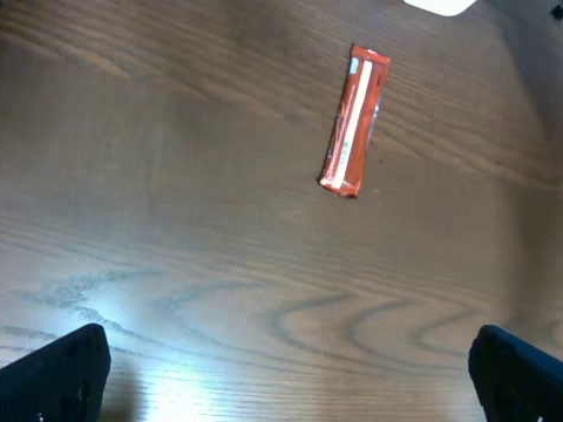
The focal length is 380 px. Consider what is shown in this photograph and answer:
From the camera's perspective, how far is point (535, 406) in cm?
7.1

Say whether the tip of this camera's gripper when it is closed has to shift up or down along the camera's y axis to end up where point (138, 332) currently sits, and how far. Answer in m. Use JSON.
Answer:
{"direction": "down", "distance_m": 0.088}

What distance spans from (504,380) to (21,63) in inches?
16.85

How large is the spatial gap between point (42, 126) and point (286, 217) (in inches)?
10.00

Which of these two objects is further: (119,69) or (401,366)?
(401,366)

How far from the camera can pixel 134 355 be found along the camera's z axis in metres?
0.381

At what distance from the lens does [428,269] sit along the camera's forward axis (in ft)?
1.591

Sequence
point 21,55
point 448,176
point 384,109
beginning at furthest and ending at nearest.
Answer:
1. point 448,176
2. point 384,109
3. point 21,55

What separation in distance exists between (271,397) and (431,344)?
0.218 metres

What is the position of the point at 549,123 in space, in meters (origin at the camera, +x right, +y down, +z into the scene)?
(0.392, -0.128, 0.546)

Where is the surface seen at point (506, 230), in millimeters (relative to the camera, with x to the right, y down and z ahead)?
(313, 27, 524)

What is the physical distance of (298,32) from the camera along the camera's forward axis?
0.429 meters

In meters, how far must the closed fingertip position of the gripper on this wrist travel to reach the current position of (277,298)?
0.335

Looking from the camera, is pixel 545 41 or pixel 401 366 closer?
pixel 401 366

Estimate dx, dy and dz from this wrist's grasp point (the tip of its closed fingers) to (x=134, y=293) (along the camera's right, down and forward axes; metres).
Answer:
(-0.147, 0.048, 0.285)

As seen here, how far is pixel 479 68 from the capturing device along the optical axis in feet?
1.663

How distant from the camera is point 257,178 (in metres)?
0.416

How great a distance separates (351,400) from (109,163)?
0.380m

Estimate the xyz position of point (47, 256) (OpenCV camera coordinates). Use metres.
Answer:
(-0.219, 0.042, 0.357)

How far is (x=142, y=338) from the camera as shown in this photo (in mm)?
383

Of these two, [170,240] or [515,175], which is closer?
[170,240]

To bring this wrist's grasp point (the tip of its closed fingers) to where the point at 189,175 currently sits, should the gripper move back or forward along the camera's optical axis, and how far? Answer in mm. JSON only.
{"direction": "forward", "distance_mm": 300}

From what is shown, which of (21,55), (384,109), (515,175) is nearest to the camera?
(21,55)

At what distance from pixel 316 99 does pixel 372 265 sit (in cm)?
20.8

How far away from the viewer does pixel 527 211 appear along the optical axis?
53.5 cm

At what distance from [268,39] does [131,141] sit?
18.4 cm

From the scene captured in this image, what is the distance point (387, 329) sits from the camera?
46.8cm
